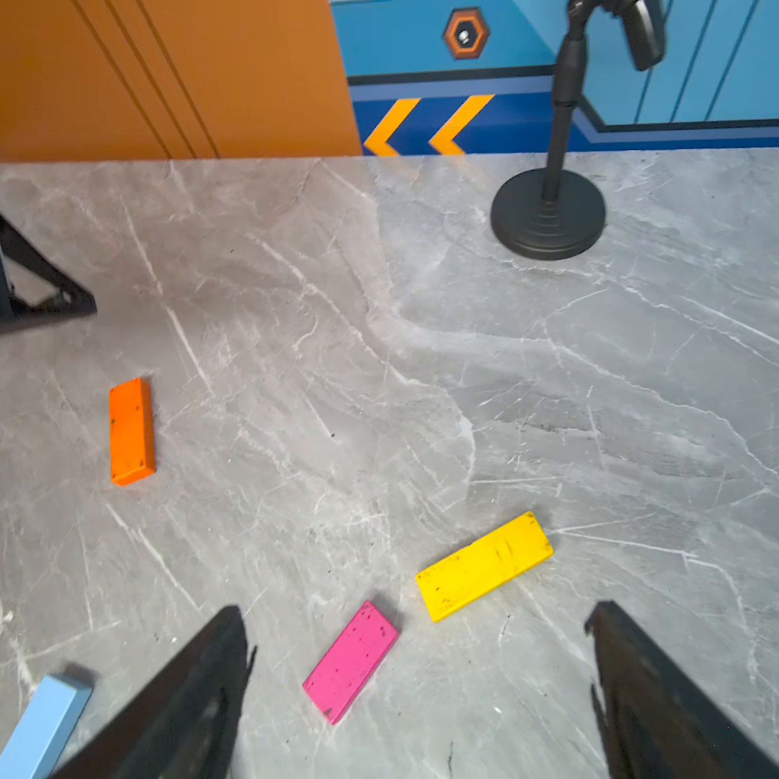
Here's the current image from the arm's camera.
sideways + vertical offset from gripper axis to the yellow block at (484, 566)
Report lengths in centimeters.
The alignment correction needed for the yellow block at (484, 566) in the end effector's frame is 4.1cm right and 14.5cm down.
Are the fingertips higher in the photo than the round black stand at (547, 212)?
No.
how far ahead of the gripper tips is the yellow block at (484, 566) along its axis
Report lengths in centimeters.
That'd be 14.6cm.
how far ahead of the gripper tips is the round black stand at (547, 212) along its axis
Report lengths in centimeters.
That'd be 40.0cm.
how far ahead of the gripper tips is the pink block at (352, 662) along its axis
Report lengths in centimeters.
That'd be 10.8cm.
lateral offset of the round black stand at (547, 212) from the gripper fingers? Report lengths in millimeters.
123mm right to line up with the round black stand at (547, 212).
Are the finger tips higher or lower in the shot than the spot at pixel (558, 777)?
The finger tips are higher in the shot.
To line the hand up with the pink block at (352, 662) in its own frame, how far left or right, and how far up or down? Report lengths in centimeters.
To line the gripper up with the pink block at (352, 662) in its own frame, it should move 4.4cm left and 18.2cm down.
